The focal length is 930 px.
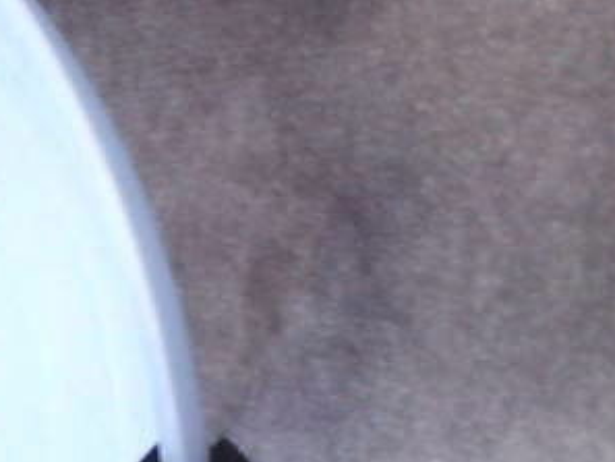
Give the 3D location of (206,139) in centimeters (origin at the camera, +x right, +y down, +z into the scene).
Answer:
(-2.6, -2.4, 24.2)

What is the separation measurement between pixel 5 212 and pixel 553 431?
115 mm

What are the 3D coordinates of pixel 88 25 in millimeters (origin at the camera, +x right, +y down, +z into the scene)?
(-63, -60, 267)

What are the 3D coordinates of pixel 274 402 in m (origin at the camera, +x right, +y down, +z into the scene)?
(-0.008, 0.041, 0.222)

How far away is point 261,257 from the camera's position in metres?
0.23

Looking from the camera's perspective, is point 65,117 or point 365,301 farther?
point 365,301

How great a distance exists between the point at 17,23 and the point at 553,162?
130 millimetres

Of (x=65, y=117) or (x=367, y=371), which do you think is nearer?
(x=65, y=117)

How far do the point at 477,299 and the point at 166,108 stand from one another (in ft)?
0.32

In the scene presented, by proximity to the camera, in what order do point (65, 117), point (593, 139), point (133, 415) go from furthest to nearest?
1. point (593, 139)
2. point (133, 415)
3. point (65, 117)

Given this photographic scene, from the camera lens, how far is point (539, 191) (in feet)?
0.65

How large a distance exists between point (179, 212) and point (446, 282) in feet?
0.24

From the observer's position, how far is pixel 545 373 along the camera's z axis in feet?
0.64

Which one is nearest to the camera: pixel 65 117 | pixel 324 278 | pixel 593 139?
pixel 65 117

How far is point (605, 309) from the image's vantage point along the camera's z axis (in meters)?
0.19

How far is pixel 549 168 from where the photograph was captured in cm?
19.9

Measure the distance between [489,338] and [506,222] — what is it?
2.4 centimetres

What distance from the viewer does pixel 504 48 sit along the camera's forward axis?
8.15 inches

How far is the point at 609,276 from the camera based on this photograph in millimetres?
191

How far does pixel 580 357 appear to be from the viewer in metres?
0.19

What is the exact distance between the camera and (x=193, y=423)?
9.9 centimetres

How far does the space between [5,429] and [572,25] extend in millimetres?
137
